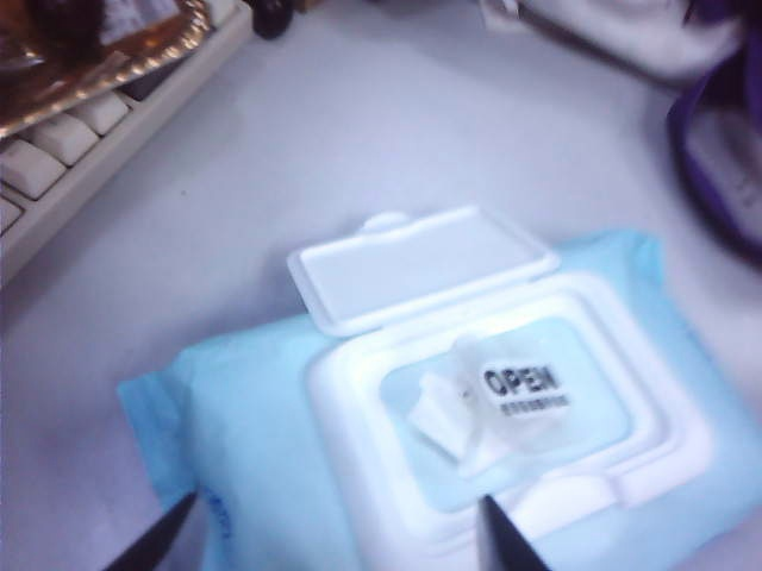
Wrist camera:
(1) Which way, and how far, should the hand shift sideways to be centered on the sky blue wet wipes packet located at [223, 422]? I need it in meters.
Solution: left 0.042
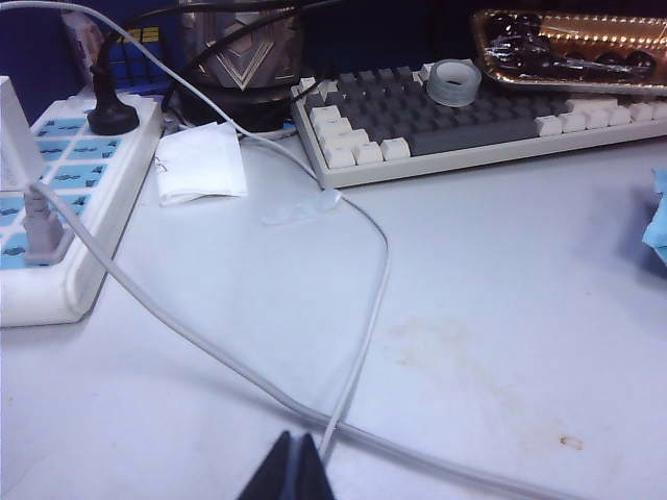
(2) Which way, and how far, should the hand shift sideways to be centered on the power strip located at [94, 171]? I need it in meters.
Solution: left 0.176
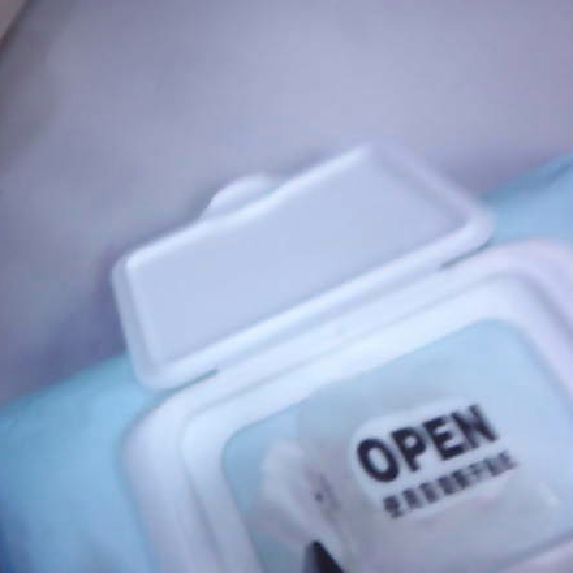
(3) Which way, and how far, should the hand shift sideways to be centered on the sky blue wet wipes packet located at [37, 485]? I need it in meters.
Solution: left 0.031
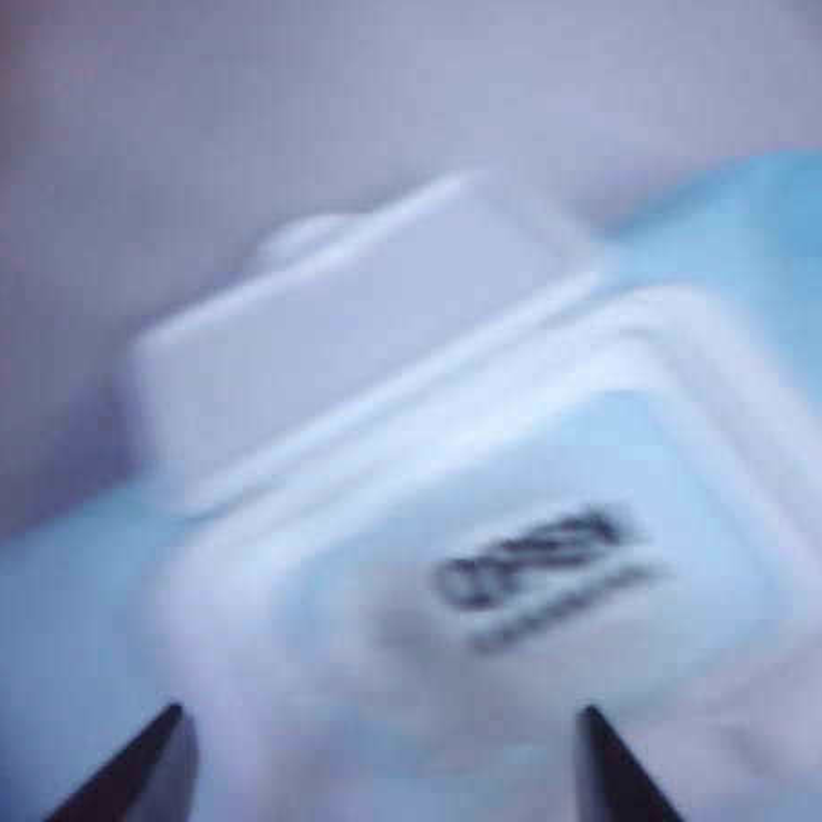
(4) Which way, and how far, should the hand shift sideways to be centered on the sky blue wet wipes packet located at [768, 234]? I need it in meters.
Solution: right 0.068
